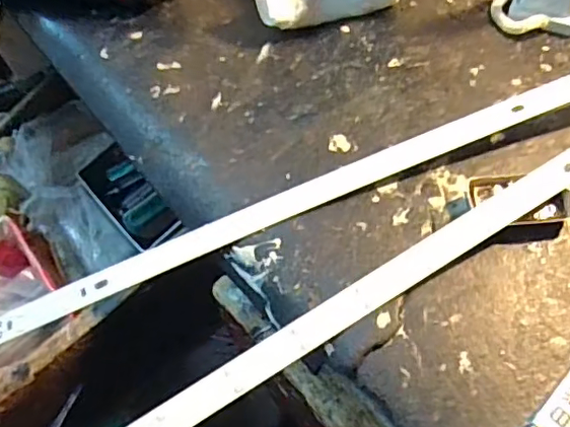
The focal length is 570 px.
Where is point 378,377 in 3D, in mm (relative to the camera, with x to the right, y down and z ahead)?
(40, 71, 244)

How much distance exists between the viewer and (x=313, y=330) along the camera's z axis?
25.8 cm

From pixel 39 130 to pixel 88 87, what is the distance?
140 mm

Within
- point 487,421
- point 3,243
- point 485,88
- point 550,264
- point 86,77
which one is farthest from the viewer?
point 3,243

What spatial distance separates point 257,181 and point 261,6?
12.2 cm

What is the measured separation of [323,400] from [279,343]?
2.93 inches

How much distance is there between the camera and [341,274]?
0.271m

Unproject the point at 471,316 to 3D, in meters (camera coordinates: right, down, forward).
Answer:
(0.083, 0.046, 0.248)

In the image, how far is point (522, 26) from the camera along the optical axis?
0.351 metres

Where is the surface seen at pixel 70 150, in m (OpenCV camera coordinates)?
(-0.183, -0.054, 0.513)

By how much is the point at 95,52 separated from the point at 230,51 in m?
0.096

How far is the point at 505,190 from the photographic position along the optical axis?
0.272 meters

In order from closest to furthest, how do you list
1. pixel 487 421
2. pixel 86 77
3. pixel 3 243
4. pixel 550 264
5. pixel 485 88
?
pixel 487 421 → pixel 550 264 → pixel 485 88 → pixel 86 77 → pixel 3 243

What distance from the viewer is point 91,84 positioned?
0.385 m

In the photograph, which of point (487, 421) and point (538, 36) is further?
point (538, 36)

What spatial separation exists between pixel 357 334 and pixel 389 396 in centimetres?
3.0

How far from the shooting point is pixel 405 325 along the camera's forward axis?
25.1 cm

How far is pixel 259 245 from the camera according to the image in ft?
0.958

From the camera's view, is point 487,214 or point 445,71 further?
point 445,71

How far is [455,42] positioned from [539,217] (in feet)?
0.470

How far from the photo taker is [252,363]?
25.6 cm

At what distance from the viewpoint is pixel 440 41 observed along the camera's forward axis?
0.360 m

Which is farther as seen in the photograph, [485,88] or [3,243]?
[3,243]
